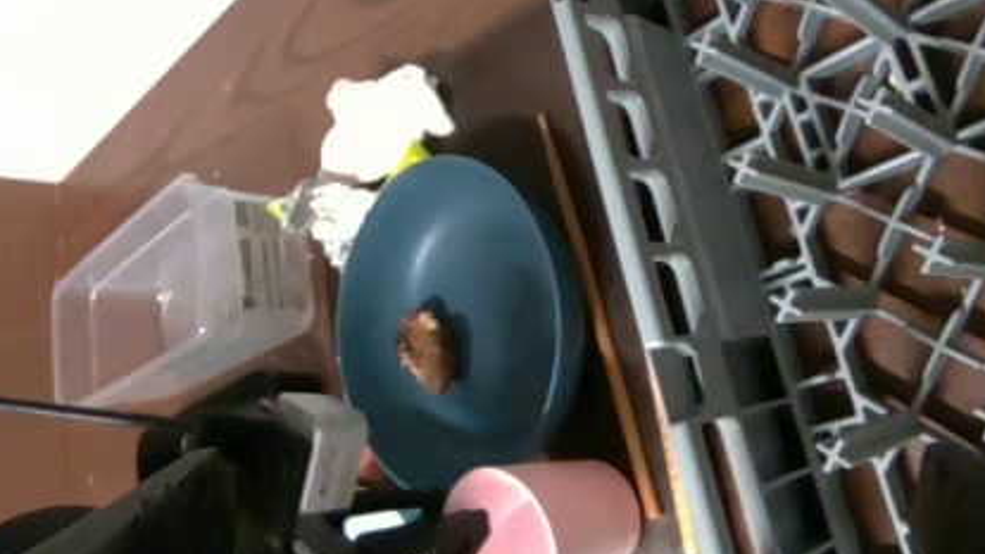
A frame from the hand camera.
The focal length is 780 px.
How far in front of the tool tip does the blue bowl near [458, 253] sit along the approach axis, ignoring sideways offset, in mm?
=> 388 mm.
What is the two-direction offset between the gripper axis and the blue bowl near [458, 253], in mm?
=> 84 mm left; 157 mm down.
